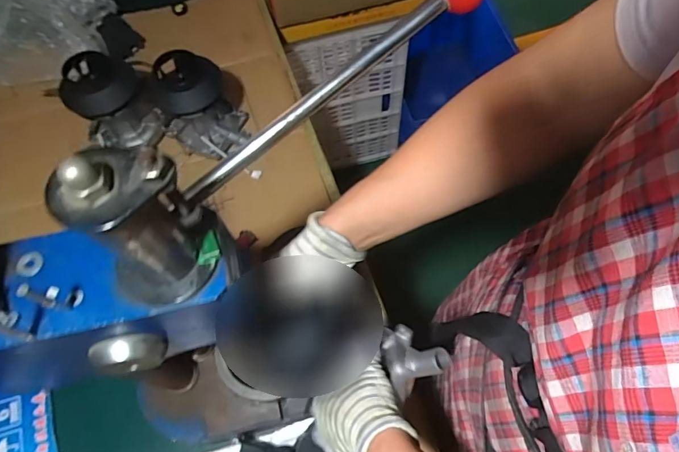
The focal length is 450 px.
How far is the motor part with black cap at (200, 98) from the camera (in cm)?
70.9
